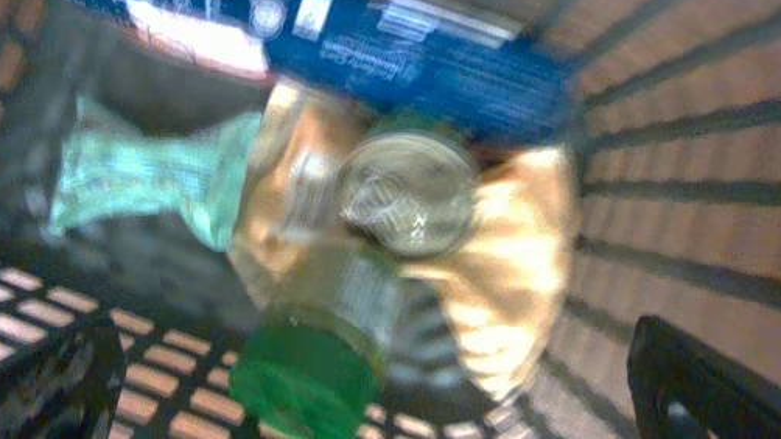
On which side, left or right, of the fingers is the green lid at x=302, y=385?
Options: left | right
left
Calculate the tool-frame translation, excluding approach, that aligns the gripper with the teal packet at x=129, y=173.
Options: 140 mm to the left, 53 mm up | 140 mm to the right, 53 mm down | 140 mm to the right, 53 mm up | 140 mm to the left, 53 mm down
140 mm to the left, 53 mm down
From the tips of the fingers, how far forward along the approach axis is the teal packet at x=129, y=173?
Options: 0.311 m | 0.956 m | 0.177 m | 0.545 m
0.177 m
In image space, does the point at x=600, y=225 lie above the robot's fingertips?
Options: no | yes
yes
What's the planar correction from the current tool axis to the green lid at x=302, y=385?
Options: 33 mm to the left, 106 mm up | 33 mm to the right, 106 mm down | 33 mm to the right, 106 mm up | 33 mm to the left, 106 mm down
33 mm to the left, 106 mm down
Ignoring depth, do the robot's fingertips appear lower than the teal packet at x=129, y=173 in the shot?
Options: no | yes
yes
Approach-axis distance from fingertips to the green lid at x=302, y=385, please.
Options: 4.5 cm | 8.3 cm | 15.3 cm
8.3 cm
